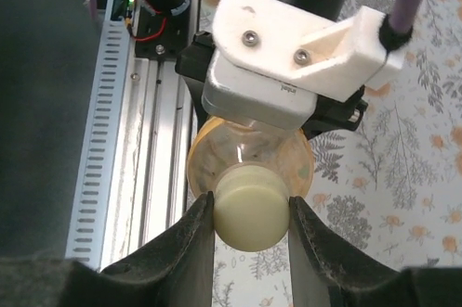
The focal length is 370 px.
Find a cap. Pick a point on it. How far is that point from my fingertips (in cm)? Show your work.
Where the fingertips would meet: at (254, 203), depth ≈ 14.9 cm
Cap: at (248, 206), depth ≈ 13.6 cm
Ahead = object depth - fingertip depth = 13.6 - 14.9 = -1.3 cm
Right of the fingertips ≈ -0.2 cm
Down from the fingertips ≈ -0.1 cm
Distance = √(ahead² + right² + down²) = √((-1.3)² + (-0.2)² + (-0.1)²) = 1.3 cm
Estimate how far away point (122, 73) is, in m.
0.492
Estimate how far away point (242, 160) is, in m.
0.157
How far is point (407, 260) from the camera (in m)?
0.449
